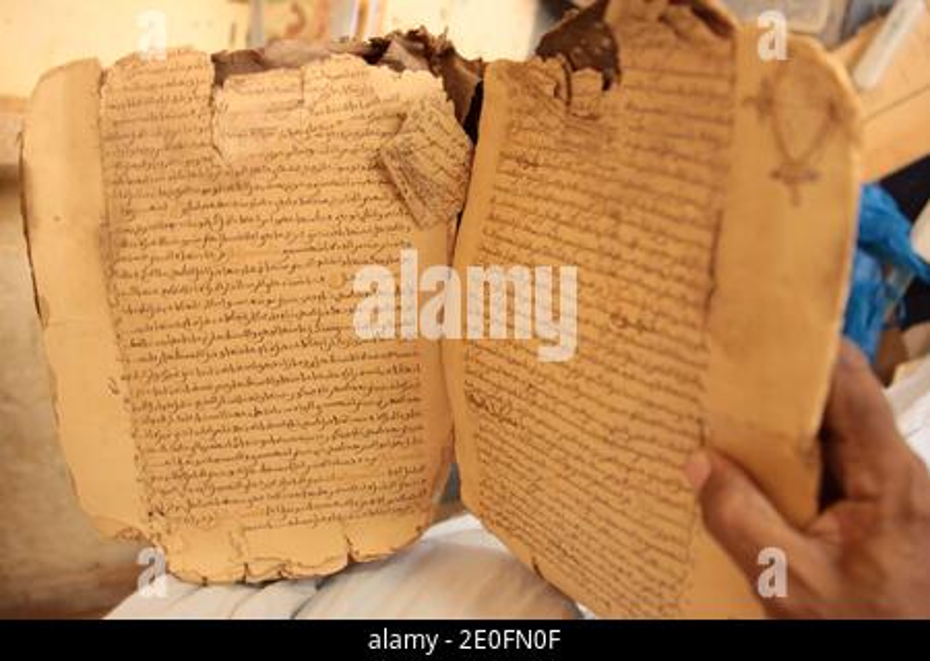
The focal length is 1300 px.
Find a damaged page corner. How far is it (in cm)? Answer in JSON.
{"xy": [430, 162], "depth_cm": 52.9}
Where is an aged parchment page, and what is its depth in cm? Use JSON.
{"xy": [236, 306], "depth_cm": 53.6}
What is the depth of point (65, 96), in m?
0.52
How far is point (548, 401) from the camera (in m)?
0.51
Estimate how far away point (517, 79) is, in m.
0.51
